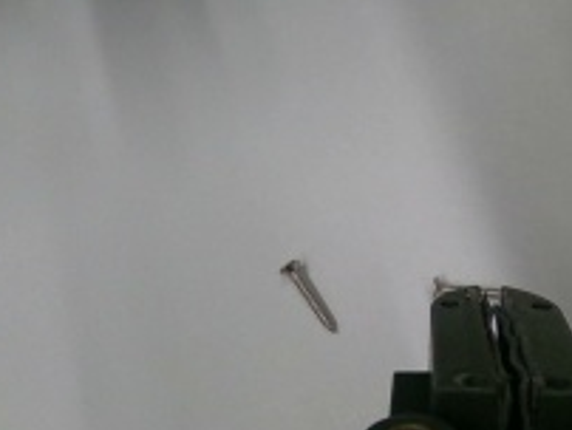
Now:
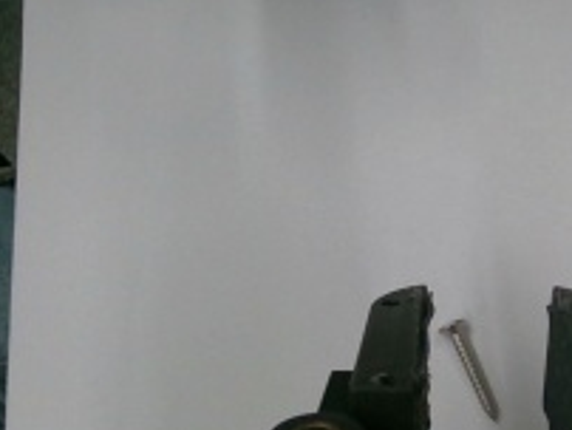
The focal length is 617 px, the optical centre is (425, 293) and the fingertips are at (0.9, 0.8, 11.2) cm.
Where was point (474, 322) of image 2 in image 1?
[310, 262]
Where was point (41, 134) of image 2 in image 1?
out of view
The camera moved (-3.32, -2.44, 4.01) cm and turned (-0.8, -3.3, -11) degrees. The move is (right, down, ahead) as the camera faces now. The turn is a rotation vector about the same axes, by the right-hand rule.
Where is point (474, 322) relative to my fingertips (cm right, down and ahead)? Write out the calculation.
Match in image 1: (310, 262)
Lens distortion: small
Corrected for the turn = (310, 262) rotated by (0.8, 3.3, 11) degrees = (355, 236)
Shift in x = 355 - 474 = -119 px
Pixels from centre = 355 - 425 = -70 px
Depth = (focal length * move right - pixels from centre * move ahead) / shift = (617 * (-3.32) - (-70) * 4.01) / (-119) = (-2048.44 - (-280.7)) / (-119) = -1767.74 / (-119) = 14.9 cm
Right of the camera = (x - centre x) * depth / focal length = (474 - 425) * 14.9 / 617 = 1.2 cm
Down from the camera = (y - centre y) * depth / focal length = (322 - 293) * 14.9 / 617 = 0.7 cm
Offset = (right, down, depth) - fingertips = (1.2, 0.7, 14.9) - (0.9, 0.8, 11.2) = (0.3, -0.1, 3.7) cm
Between the fingers? no
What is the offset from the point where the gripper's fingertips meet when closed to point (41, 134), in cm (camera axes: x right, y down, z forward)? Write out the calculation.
Match in image 1: out of view, so can't triangulate
Estimated depth: about 17.8 cm
Right of the camera = (x - centre x) * depth / focal length = (41 - 425) * 17.8 / 617 = -11.1 cm
Down from the camera = (y - centre y) * depth / focal length = (134 - 293) * 17.8 / 617 = -4.6 cm
Offset = (right, down, depth) - fingertips = (-11.1, -4.6, 17.8) - (0.9, 0.8, 11.2) = (-12.0, -5.4, 6.6) cm
Between the fingers? no
